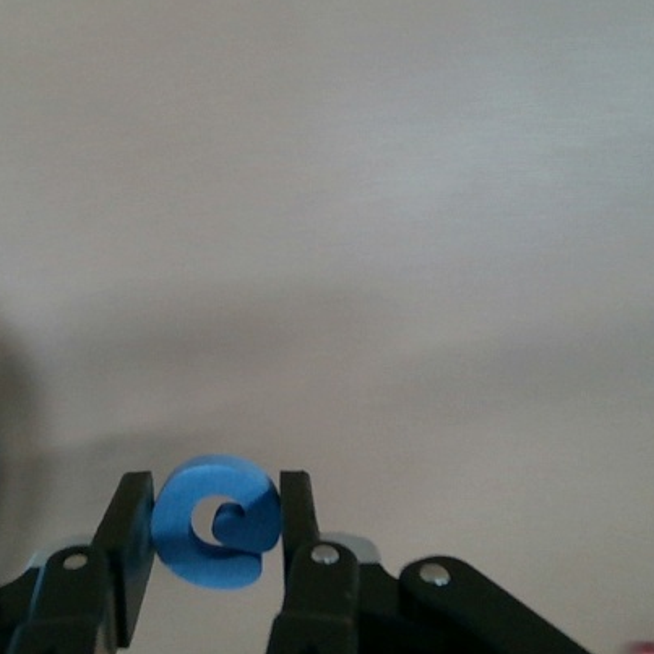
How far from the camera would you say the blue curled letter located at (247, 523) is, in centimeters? 14.5 centimeters
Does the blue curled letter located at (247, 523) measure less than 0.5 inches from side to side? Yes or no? no
